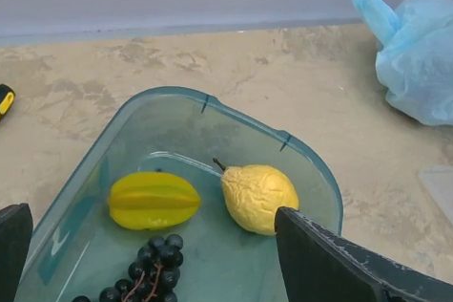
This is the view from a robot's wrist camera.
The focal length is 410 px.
1. Is a leftward move in the image the correct choice for getting from the yellow fruit located at (154,199) to the yellow pear located at (257,188)? Format: JSON
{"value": "no"}
2. Someone faces the lens and wants the yellow pear located at (257,188). Starting from the yellow fruit located at (154,199), which way should they reach, their left or right? Format: JSON
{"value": "left"}
